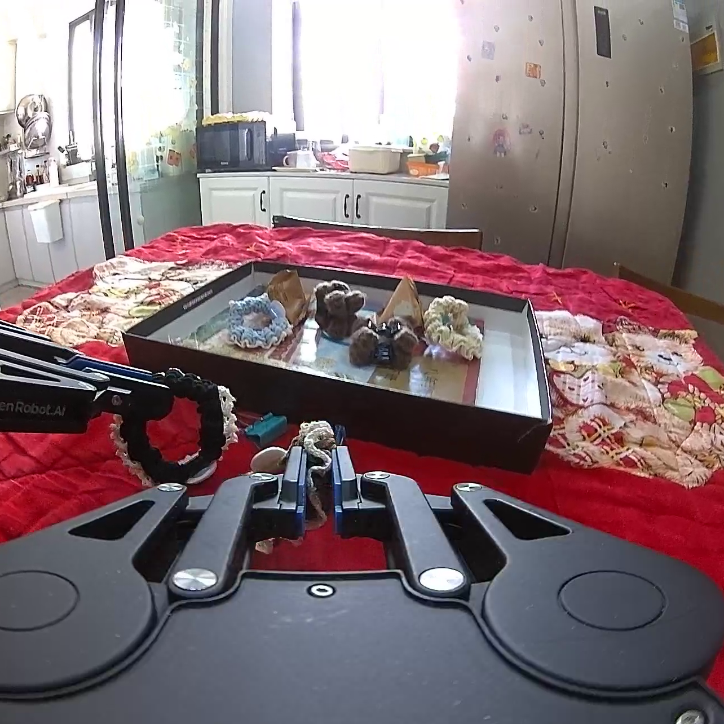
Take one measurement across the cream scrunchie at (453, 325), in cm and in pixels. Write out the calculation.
True size ≈ 5.7 cm
Edge pixels: (424, 313), (483, 338)
Size in the image = sqrt((483 - 424)^2 + (338 - 313)^2) = 64 px
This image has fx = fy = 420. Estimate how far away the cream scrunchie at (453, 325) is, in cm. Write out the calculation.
Depth = focal length * true size / size in the image = 420 * 5.7 / 64 = 37.4 cm
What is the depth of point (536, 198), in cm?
123.9
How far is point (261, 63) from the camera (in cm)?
204.6
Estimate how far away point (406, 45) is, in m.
1.789
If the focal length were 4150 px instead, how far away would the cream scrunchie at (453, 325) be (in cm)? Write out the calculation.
Depth = focal length * true size / size in the image = 4150 * 5.7 / 64 = 369.6 cm
